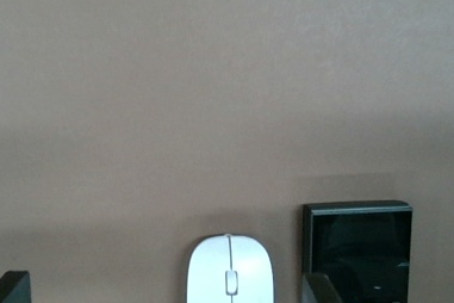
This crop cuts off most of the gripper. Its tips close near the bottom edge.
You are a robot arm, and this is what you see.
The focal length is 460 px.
**Question:** What is the distance between the camera and the mouse? Tell me briefly.
**Answer:** Around 12 inches.

**Question:** Tell me whether the mouse sits left of the fingers. True or false?
**Answer:** False.

